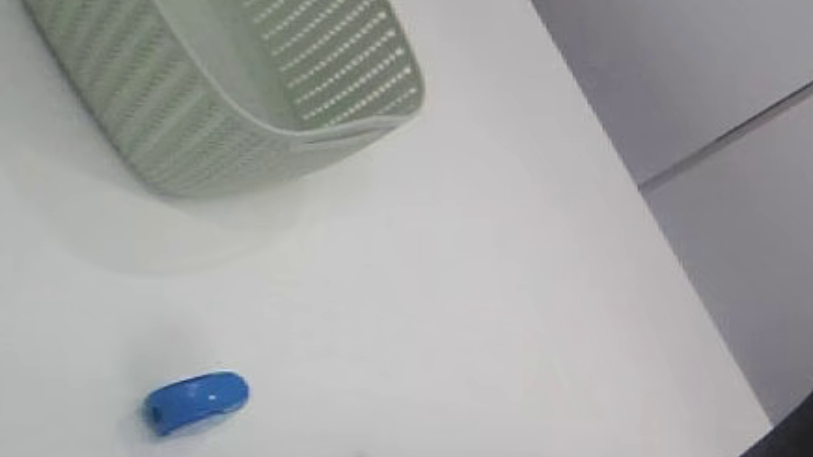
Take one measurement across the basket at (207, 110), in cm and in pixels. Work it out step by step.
Physical span ≈ 17.4 cm
Opposite edges: (62, 70), (418, 70)
Span in pixels = 418 − 62 = 356 px
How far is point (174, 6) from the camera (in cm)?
51.6
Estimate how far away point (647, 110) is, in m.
0.950
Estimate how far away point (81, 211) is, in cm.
42.4
